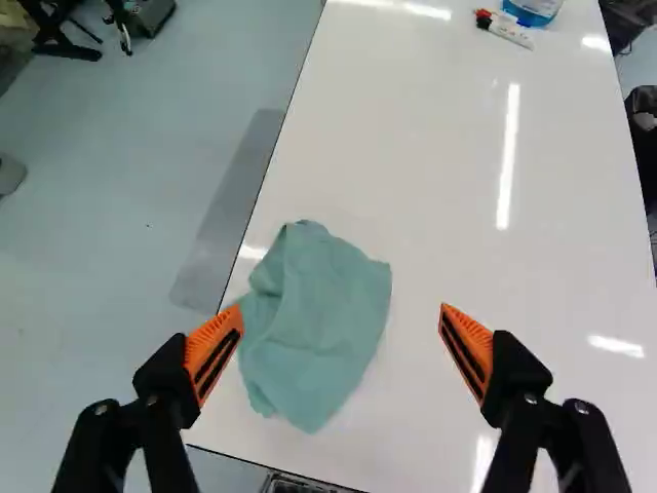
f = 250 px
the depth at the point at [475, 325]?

Maybe 147mm.

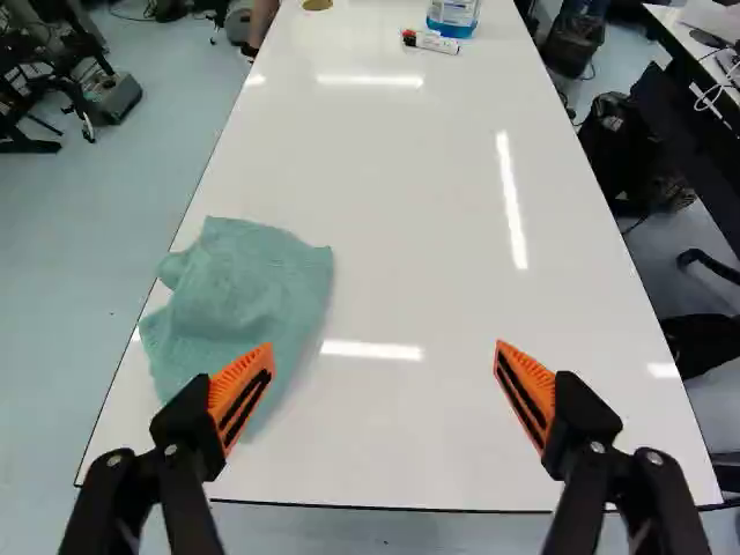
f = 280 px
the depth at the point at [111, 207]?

Maybe 1348mm.

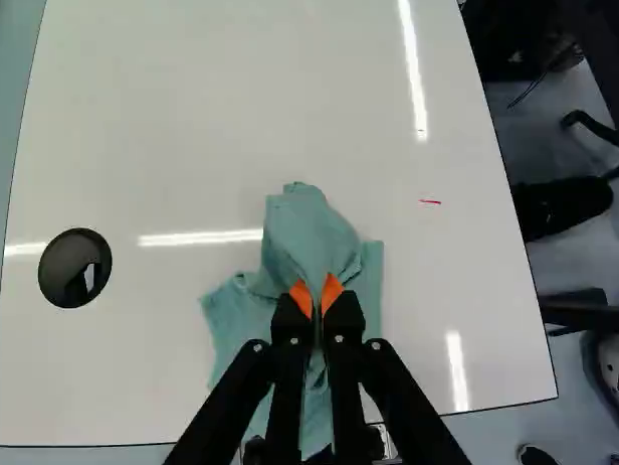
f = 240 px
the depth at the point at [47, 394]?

Maybe 229mm.

